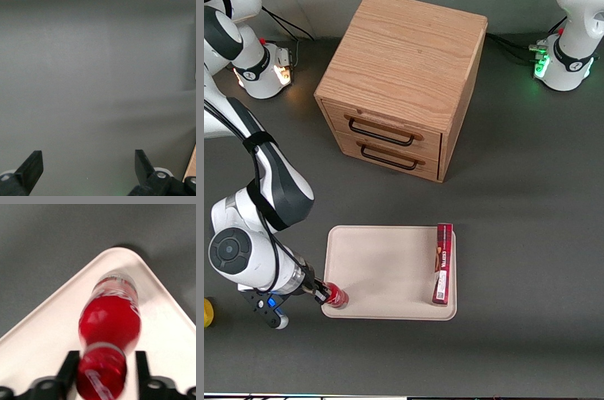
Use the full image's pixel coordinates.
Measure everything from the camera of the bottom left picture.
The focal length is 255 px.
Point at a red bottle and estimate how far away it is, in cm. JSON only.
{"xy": [111, 317], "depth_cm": 16.5}
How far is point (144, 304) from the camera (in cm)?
30.2
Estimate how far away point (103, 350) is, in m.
0.133
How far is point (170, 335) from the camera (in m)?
0.306
